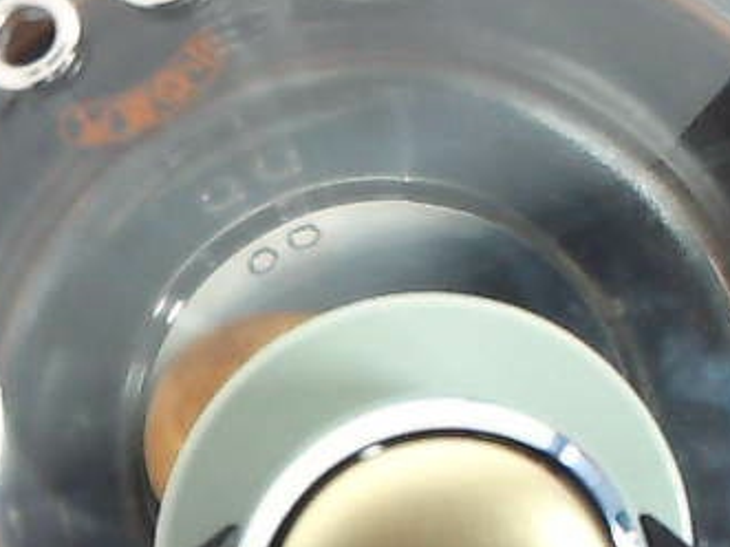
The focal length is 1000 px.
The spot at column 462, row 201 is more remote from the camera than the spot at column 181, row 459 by 13.2 cm.
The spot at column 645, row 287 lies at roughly 25.8 cm from the camera.
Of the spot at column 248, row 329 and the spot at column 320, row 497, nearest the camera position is the spot at column 320, row 497.
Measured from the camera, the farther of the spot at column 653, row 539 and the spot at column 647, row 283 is the spot at column 647, row 283.
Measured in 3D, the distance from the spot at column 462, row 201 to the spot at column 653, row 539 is 15.5 cm.
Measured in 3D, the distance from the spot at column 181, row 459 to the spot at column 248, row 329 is 12.7 cm.
